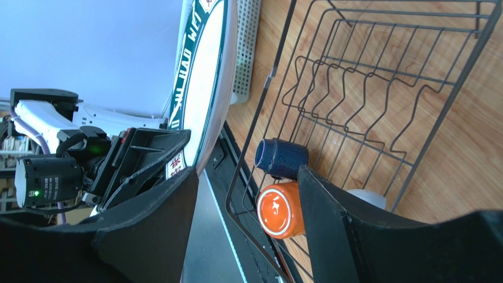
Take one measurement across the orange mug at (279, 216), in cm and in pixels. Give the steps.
Real size ~ 8.1 cm
Opposite edges: (275, 183), (283, 238)
Size in pixels = sqrt((283 - 275)**2 + (238 - 183)**2) = 56 px
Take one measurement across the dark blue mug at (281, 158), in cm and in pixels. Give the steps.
Real size ~ 6.5 cm
Opposite edges: (276, 177), (286, 141)
Size in pixels = sqrt((286 - 276)**2 + (177 - 141)**2) = 37 px
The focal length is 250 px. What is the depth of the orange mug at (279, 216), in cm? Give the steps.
Depth = focal length * real size / size in pixels = 250 * 8.1 / 56 = 36.2 cm
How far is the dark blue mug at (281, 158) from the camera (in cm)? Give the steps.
Depth = focal length * real size / size in pixels = 250 * 6.5 / 37 = 43.9 cm
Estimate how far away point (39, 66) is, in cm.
71.7
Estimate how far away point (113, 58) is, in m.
0.775
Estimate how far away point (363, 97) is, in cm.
40.5
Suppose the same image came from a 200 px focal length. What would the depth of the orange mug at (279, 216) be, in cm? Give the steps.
Depth = focal length * real size / size in pixels = 200 * 8.1 / 56 = 28.9 cm
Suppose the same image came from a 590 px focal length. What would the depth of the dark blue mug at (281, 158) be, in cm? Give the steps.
Depth = focal length * real size / size in pixels = 590 * 6.5 / 37 = 103.6 cm
